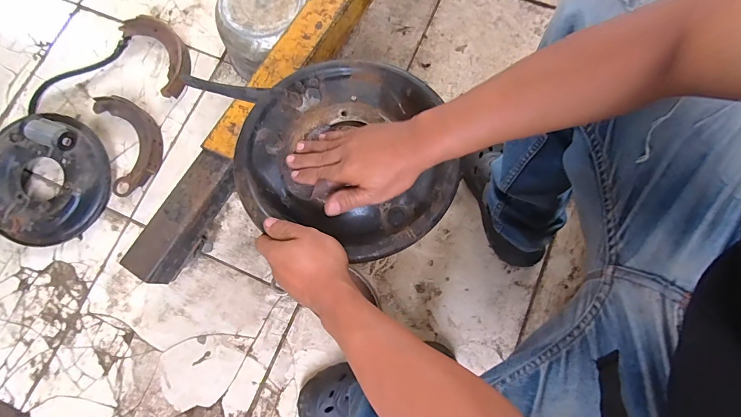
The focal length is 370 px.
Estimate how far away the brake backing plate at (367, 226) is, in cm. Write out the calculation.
Edge pixels: (233, 162), (460, 162)
Actual size across the view ≈ 27.7 cm
Apparent size = 460 - 233 = 227 px
Distance from the camera = focal length * actual size / apparent size = 370 * 27.7 / 227 = 45.1 cm
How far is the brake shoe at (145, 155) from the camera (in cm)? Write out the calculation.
Edge pixels: (105, 96), (129, 195)
Actual size across the view ≈ 22.2 cm
Apparent size = sqrt((129 - 105)^2 + (195 - 96)^2) = 102 px
Distance from the camera = focal length * actual size / apparent size = 370 * 22.2 / 102 = 80.5 cm
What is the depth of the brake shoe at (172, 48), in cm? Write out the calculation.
Edge pixels: (128, 19), (178, 96)
Actual size across the view ≈ 21.0 cm
Apparent size = sqrt((178 - 128)^2 + (96 - 19)^2) = 92 px
Distance from the camera = focal length * actual size / apparent size = 370 * 21.0 / 92 = 84.5 cm
